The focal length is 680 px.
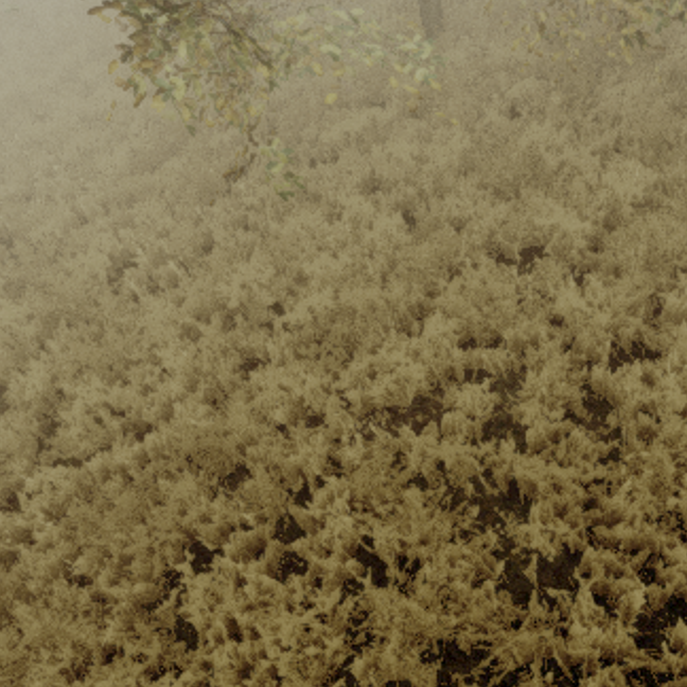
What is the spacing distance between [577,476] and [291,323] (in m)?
2.87

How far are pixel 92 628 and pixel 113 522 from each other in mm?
802

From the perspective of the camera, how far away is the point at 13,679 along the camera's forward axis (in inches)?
194

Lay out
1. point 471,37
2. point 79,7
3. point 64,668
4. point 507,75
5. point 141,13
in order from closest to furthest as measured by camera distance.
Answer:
point 141,13, point 64,668, point 507,75, point 471,37, point 79,7

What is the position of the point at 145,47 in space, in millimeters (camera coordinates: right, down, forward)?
(-1664, -2494, 5491)

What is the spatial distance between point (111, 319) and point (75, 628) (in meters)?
3.26

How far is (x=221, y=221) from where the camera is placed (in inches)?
320

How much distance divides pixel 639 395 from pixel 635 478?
83 centimetres

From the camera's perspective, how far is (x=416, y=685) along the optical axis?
4549 millimetres

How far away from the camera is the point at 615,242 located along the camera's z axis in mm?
6320

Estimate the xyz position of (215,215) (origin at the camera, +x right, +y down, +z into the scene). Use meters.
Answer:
(-1.58, -1.60, 8.19)

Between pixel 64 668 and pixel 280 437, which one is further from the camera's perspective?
pixel 280 437

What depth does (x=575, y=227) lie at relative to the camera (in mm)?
6403

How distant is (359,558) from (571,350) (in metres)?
2.54

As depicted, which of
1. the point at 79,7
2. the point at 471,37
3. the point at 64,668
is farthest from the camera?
the point at 79,7

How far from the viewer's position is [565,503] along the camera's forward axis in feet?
16.3

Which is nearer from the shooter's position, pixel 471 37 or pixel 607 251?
pixel 607 251

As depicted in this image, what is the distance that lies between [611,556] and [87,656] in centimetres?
382

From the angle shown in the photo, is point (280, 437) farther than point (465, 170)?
No

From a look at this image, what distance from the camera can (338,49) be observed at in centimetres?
614

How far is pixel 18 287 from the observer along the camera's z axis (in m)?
8.32

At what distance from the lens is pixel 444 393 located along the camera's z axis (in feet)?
20.0

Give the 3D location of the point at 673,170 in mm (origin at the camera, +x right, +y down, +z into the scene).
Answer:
(3383, -1802, 6943)
